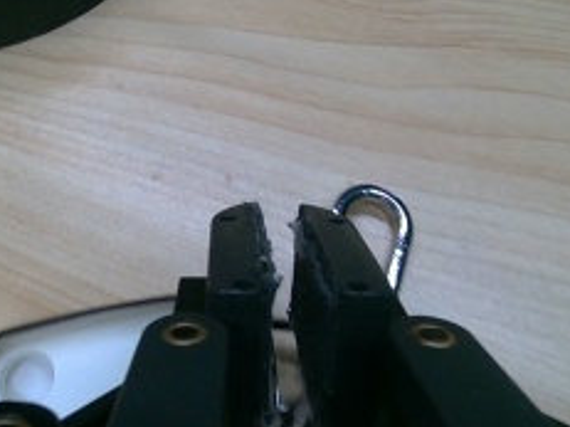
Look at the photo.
Question: Can you estimate how far the surface at column 282, row 215 is from the silver carabiner clip near column 383, row 225? In centimetres, please. Answer in a sentence.
Answer: I'd say 2.6 centimeters.

Question: Tell me how far into the scene the white key fob near column 62, row 364 sits, measured from the camera. In centimetres, please. Answer in a sentence.
Answer: Its depth is about 11.4 centimeters.

Question: Which sits further from the lens, the silver carabiner clip near column 383, row 225 or the surface at column 255, row 327? Answer in a sentence.
Answer: I think the silver carabiner clip near column 383, row 225.

Question: Tell me the distance from the viewpoint to the surface at column 161, row 218. In centimetres, please. Tell me briefly.
Answer: Somewhere near 14.0 centimeters.

Question: How far away does the surface at column 319, row 72 sit from the point where this was shot? In centimetres, please. Tell me briefly.
Answer: Roughly 16.4 centimeters from the viewpoint.

